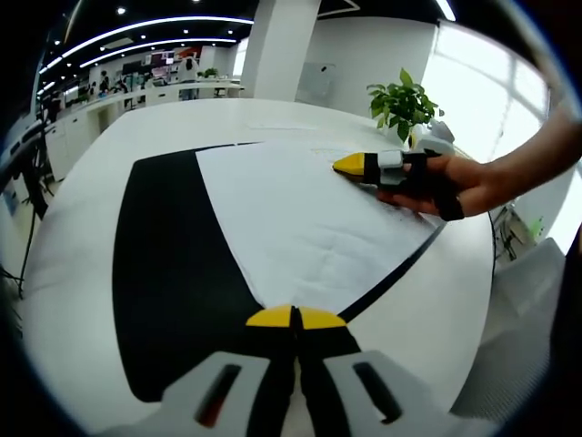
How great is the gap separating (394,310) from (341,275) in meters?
0.059

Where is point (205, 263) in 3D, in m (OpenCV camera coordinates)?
(-0.069, 0.035, 0.136)

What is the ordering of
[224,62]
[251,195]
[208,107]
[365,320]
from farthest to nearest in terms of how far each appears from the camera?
[224,62] → [208,107] → [251,195] → [365,320]

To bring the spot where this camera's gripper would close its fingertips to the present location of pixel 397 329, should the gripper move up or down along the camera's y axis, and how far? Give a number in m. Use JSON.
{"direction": "down", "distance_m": 0.032}

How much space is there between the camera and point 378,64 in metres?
1.858

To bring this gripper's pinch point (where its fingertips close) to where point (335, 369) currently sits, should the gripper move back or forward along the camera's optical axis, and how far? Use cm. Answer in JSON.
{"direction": "back", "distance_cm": 6.5}

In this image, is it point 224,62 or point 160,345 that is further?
point 224,62

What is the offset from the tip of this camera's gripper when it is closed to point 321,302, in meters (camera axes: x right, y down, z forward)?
(0.017, 0.002, 0.014)

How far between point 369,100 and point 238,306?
295.9 cm

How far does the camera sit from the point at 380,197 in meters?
0.245

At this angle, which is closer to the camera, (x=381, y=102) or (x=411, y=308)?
(x=411, y=308)

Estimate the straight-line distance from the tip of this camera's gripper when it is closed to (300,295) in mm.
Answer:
15

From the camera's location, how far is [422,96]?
618 mm

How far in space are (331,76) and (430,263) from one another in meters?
3.380

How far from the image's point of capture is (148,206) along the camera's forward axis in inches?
6.48

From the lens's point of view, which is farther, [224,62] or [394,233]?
[224,62]

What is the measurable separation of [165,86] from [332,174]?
2.868 meters

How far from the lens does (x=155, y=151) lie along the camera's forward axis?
258 millimetres

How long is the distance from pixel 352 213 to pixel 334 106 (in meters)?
3.155

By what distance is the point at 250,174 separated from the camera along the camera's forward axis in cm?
24.3

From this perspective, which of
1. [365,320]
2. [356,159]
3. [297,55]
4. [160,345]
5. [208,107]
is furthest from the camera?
[297,55]

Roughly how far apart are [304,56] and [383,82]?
1.265 meters

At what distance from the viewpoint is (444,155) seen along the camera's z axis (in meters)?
0.180

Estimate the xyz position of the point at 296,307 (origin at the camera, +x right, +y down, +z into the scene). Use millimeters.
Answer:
(2, 61, 123)

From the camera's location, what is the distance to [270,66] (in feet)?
6.799

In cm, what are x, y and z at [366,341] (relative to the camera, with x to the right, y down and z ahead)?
(5.4, 9.0, 11.2)

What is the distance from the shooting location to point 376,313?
131 mm
